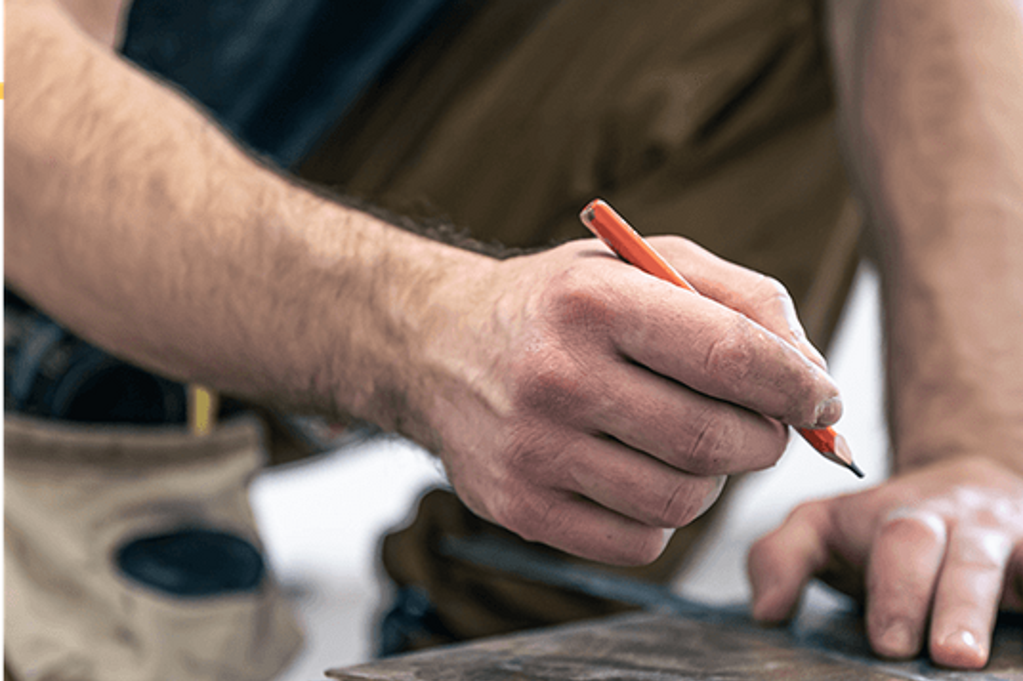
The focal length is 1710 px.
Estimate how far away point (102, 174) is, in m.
0.619
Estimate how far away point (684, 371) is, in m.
0.513
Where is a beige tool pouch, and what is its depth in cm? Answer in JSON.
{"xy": [134, 571], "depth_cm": 82.8}
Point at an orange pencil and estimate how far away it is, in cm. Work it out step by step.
Position in the image: (667, 271)
Opposite edges: (588, 205), (861, 475)
Span in the image = sqrt((861 - 588)^2 + (475 - 205)^2) = 384 px
Real span ≈ 11.9 cm
Depth = focal length * real span / span in the image = 1710 * 11.9 / 384 = 53.0 cm
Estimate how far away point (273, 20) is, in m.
0.872
